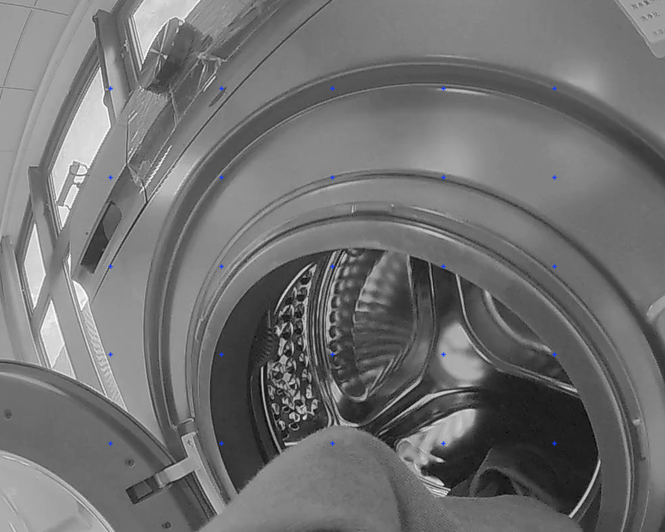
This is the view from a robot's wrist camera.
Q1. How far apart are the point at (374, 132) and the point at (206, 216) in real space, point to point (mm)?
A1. 135 millimeters

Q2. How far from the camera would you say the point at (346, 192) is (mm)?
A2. 186 millimeters

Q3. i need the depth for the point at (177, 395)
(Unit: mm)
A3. 299 millimeters

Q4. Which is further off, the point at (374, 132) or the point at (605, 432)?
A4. The point at (374, 132)

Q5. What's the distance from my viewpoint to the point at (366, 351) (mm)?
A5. 521 millimeters

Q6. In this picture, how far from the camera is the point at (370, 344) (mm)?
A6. 518 millimeters

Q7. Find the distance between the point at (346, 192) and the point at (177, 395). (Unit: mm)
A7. 246 millimeters

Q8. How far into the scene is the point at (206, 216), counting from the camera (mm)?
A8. 248 millimeters

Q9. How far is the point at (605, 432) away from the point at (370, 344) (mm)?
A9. 414 millimeters

